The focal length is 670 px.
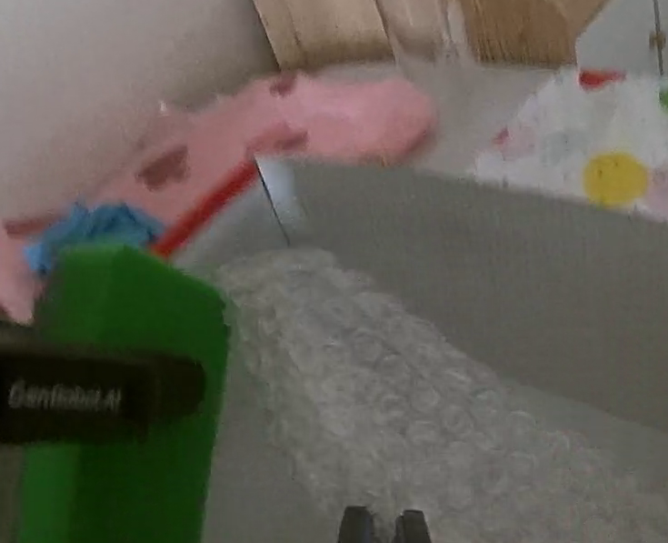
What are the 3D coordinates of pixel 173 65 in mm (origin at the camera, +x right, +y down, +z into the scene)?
(-162, -209, 648)

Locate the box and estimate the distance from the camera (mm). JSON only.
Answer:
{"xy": [581, 310], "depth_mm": 254}

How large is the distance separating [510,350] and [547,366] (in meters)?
0.018

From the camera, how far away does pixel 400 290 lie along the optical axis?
1.034 feet

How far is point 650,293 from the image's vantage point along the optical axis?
0.743ft

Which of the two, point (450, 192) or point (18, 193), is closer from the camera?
point (450, 192)

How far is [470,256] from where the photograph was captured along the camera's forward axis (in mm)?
274

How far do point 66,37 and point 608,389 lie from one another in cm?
52.7

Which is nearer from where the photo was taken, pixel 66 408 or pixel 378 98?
pixel 66 408

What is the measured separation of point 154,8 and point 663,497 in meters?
0.600

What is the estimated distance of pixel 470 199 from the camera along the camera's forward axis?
256 millimetres

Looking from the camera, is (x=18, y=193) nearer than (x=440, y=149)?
No

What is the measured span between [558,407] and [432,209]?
104mm

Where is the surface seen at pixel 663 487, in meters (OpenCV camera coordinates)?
(0.131, 0.083, 0.236)

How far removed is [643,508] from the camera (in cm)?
23.2

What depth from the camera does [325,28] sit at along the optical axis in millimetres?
655

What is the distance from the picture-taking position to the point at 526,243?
0.251 meters

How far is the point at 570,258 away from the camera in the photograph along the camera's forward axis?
0.242 m

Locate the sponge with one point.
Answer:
(118, 437)
